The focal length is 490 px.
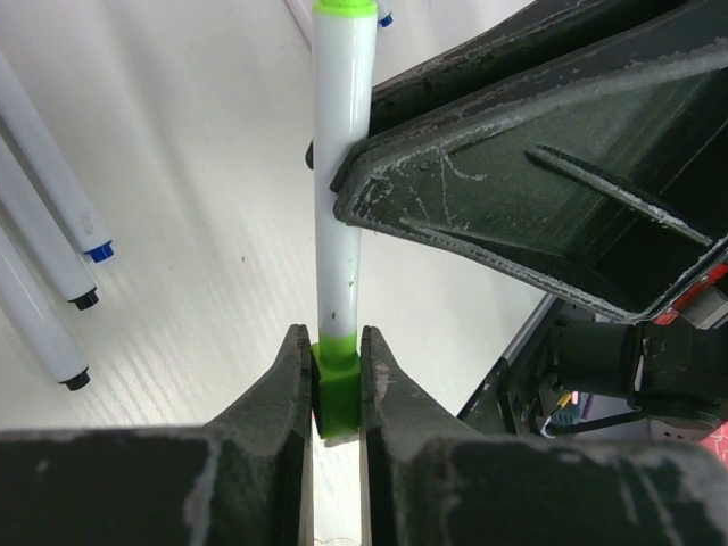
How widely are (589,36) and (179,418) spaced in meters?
0.179

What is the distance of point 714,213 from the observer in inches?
4.14

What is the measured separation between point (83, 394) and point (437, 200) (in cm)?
14.0

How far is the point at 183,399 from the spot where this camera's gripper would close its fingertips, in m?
0.080

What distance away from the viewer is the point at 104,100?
0.542 ft

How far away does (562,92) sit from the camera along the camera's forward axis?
0.271 feet

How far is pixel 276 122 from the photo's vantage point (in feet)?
0.727

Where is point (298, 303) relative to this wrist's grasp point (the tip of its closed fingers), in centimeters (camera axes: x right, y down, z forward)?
(-2.4, -0.5, 8.3)

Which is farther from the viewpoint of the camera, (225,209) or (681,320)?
(681,320)

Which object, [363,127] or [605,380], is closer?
[363,127]

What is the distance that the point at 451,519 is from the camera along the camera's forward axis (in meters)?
0.034

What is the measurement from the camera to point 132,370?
173mm

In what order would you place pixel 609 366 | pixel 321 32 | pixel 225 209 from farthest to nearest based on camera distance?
pixel 609 366
pixel 225 209
pixel 321 32

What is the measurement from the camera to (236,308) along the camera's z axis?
0.675 ft

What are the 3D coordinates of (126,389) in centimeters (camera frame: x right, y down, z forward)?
(-8.5, 4.2, 17.2)

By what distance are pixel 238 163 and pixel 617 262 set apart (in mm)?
150

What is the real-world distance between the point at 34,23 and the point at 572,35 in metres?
0.157

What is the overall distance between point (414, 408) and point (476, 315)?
28.1cm

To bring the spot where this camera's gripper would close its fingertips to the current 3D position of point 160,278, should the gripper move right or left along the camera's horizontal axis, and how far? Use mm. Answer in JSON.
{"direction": "left", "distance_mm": 69}

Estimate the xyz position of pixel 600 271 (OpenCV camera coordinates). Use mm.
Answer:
(57, 0, 120)

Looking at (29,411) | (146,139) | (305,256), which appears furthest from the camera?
(305,256)

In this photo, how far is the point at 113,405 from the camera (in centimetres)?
16.8

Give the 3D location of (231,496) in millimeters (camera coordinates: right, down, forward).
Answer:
(-11, 19, 41)

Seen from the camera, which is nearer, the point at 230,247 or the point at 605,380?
the point at 230,247

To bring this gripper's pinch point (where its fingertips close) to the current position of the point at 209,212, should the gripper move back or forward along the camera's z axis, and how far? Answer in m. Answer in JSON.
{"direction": "forward", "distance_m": 0.048}

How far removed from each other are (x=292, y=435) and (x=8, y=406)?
123 mm

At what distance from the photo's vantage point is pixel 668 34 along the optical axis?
85 mm
